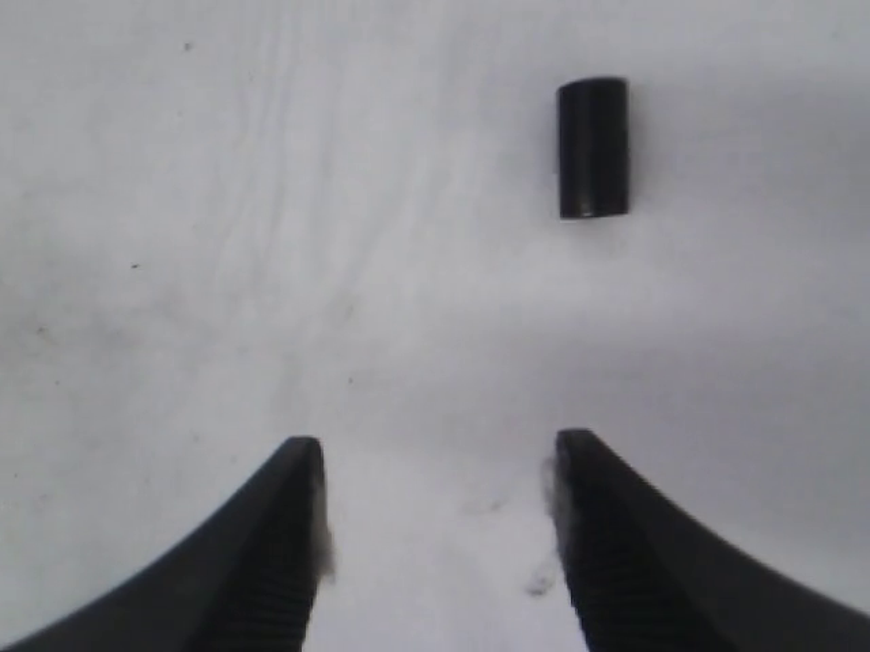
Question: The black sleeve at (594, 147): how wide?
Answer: Approximately 0.7 inches.

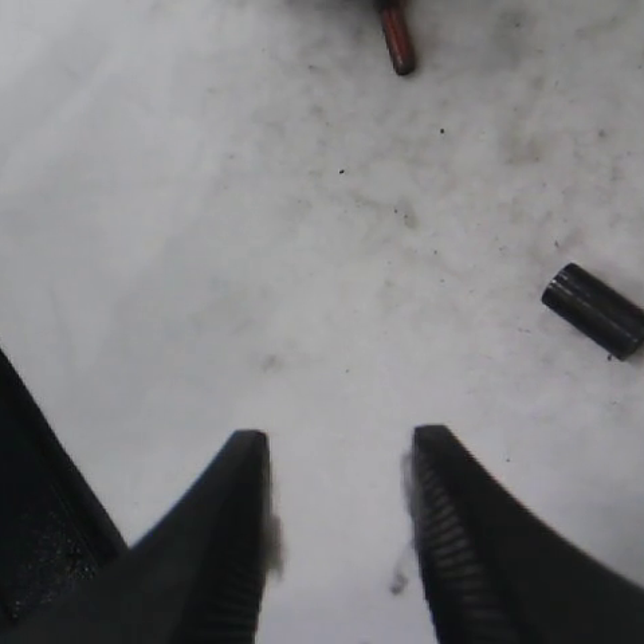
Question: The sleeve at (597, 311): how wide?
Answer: Approximately 0.7 inches.

